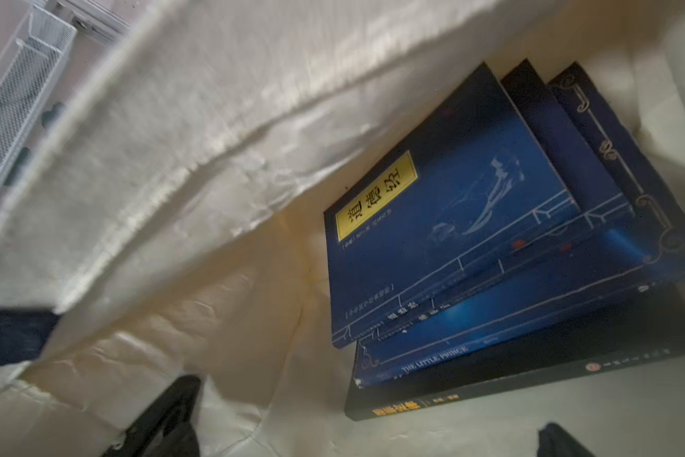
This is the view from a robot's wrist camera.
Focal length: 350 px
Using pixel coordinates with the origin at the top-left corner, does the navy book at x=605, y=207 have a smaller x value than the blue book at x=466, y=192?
No

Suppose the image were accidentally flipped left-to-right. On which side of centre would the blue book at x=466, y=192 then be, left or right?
Left

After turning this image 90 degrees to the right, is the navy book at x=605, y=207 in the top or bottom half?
Bottom

